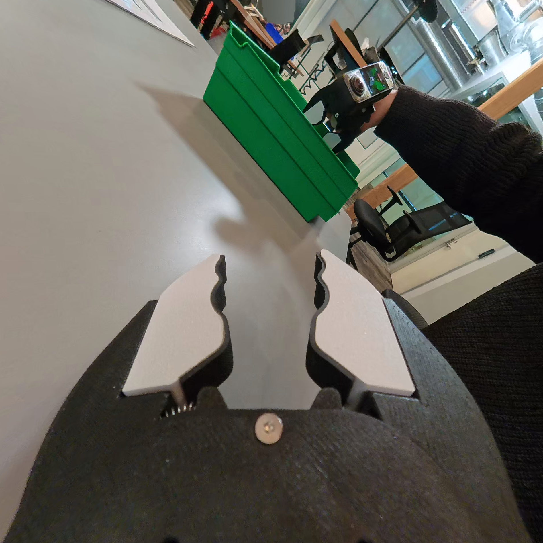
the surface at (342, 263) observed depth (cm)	11
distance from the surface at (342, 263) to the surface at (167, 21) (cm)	65
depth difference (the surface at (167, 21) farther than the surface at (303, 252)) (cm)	13
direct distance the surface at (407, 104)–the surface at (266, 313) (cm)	41
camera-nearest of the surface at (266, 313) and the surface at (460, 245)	surface at (266, 313)
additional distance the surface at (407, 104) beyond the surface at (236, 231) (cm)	12
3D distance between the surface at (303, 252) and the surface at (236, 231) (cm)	12
